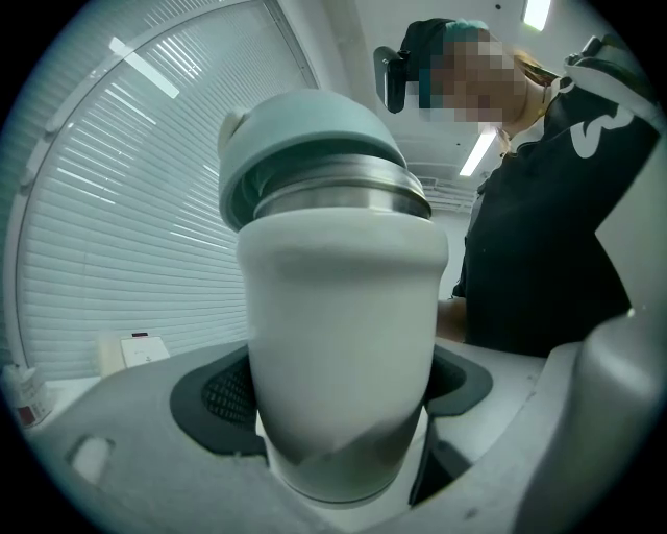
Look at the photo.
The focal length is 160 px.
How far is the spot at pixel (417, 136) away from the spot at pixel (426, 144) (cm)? Straight line: 24.8 cm.
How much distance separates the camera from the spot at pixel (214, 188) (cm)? It's roughly 38.9 cm from the lens.
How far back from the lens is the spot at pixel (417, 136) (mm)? Somewhere near 1953 mm.
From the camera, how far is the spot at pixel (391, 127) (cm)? 191.1 cm from the camera.
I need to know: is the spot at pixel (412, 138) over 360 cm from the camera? nope
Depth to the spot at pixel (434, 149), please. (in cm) I'd estimate 210.4 cm.
